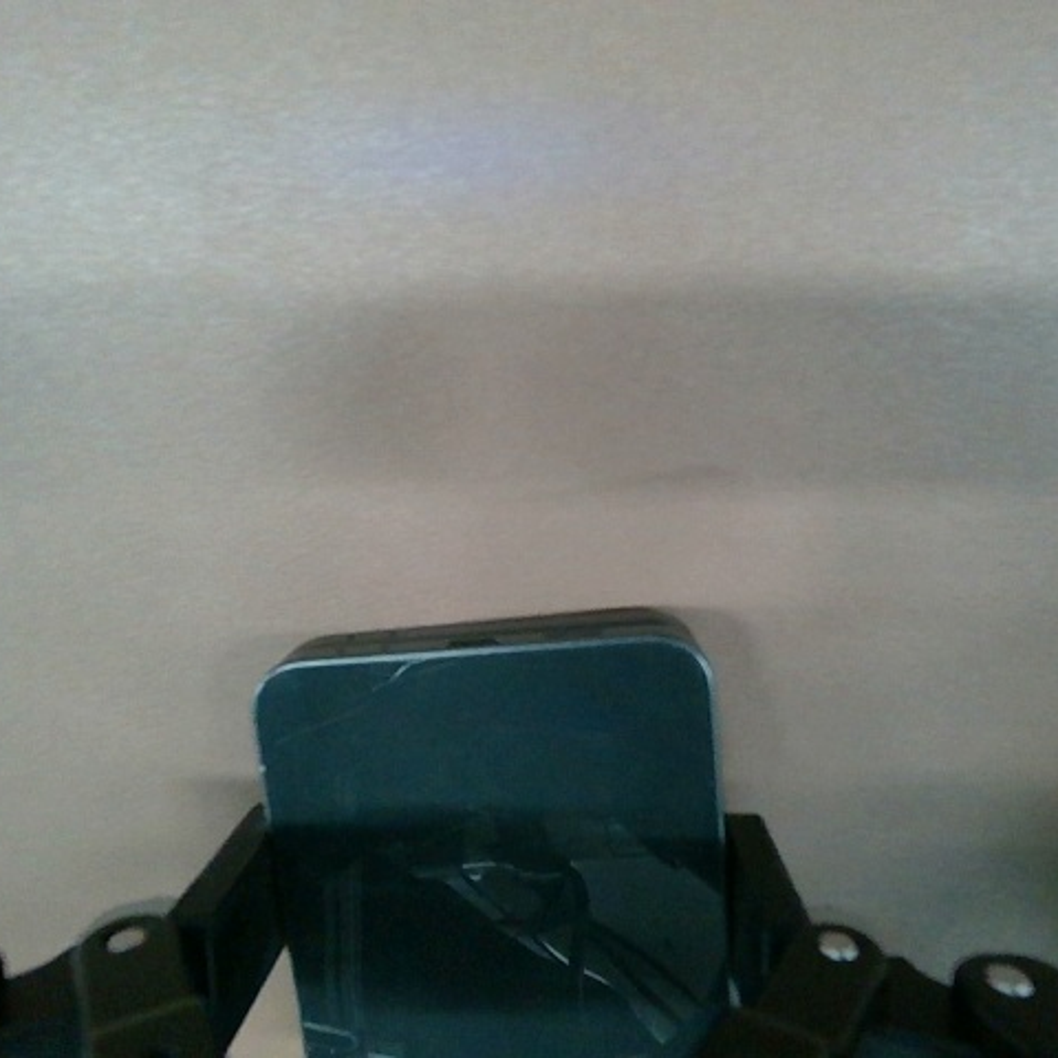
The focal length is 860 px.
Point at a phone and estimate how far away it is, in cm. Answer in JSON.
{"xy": [494, 814], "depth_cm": 13.4}
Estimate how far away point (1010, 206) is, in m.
0.129
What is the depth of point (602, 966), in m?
0.137
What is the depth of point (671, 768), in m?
0.132
